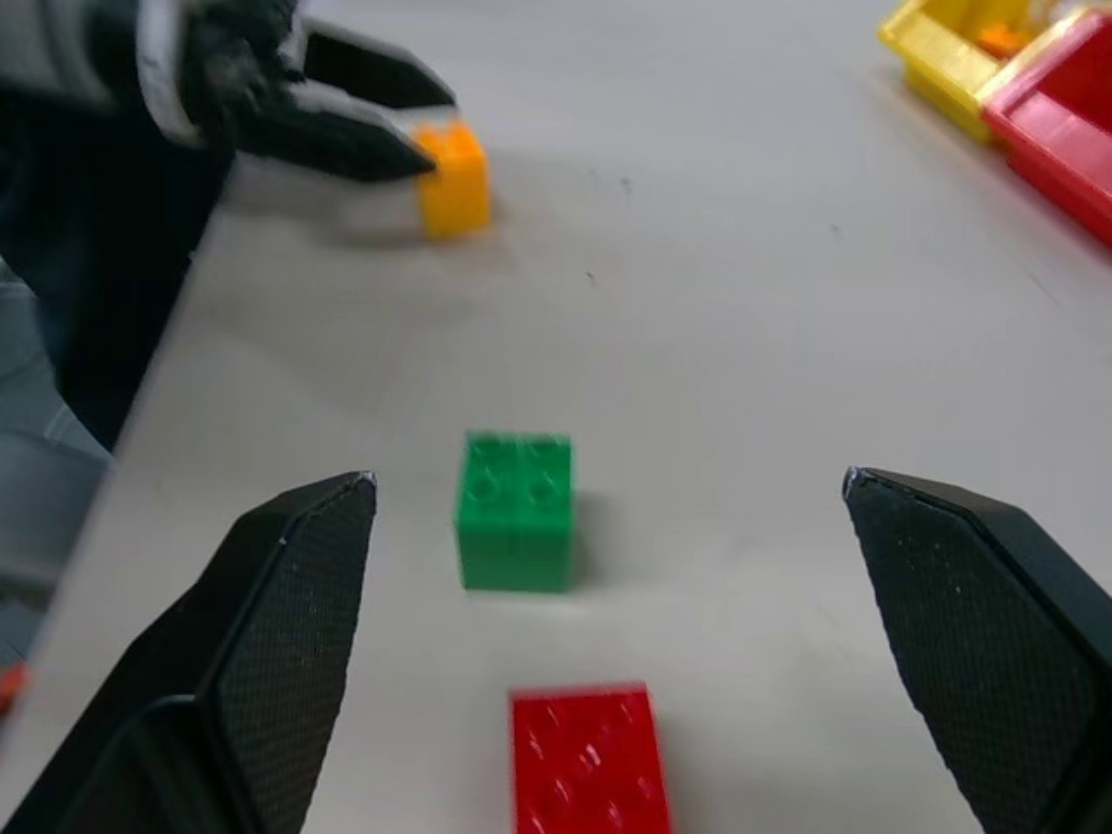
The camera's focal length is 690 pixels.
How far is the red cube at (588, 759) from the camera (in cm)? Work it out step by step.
Real size ≈ 3.1 cm
Endpoints: (511, 762), (660, 758)
Size in the image = √((660 − 511)² + (762 − 758)²) = 149 px
Distance from the camera = focal length × real size / size in the image = 690 × 3.1 / 149 = 14.4 cm
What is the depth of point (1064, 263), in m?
0.332
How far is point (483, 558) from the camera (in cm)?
18.3
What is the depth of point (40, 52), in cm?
25.9
